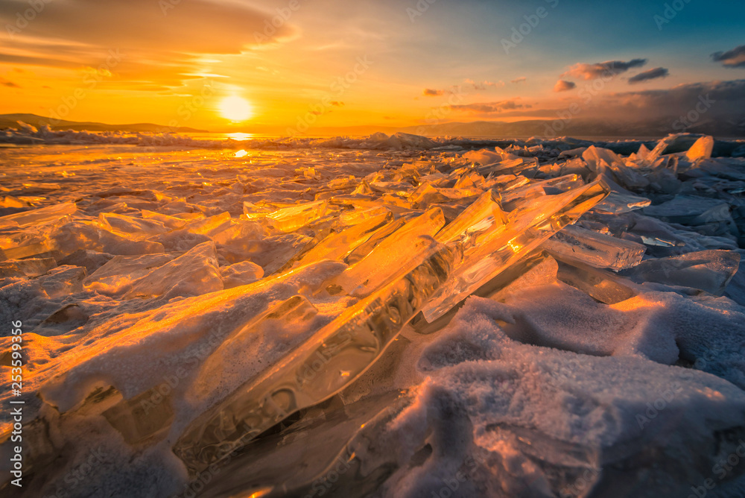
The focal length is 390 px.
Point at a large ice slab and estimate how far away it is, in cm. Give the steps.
Position in the image: (690, 270)
Edges: (623, 273), (737, 267)
Size in pixels = √((737 - 623)² + (273 - 267)²) = 114 px
Real size ≈ 70.0 cm
Depth = focal length × real size / size in pixels = 390 × 70.0 / 114 = 239.5 cm
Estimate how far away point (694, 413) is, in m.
1.161
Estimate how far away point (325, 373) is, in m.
1.399
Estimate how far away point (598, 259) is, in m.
2.211
